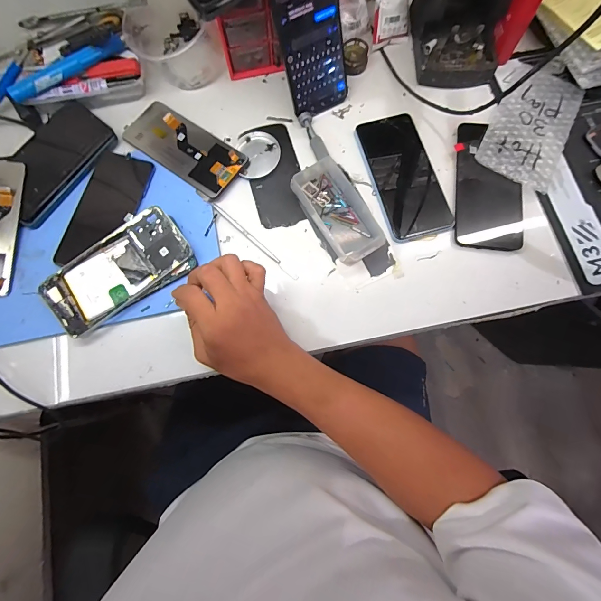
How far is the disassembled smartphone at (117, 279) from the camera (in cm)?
36.7
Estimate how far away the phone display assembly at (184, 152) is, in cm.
41.7
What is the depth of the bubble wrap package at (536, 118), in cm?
41.1
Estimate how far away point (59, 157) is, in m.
0.389
